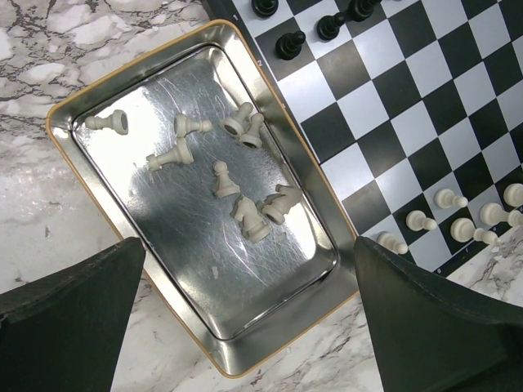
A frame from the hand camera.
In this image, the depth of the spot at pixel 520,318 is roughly 2.4 in.
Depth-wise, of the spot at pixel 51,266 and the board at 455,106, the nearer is the spot at pixel 51,266.
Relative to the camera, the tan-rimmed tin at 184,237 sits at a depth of 9.7 in.
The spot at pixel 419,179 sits 10.7 in from the camera.
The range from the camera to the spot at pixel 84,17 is 8.6 in.
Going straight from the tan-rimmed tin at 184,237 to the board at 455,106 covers 9.0 in.
